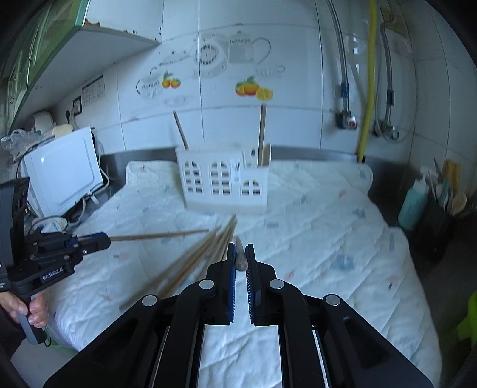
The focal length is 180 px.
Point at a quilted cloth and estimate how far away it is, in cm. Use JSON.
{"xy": [325, 239], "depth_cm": 31.1}
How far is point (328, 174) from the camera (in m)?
0.44
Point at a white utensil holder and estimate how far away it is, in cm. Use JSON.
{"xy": [217, 181], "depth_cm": 36.6}
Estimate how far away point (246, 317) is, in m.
0.20
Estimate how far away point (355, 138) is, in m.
0.41
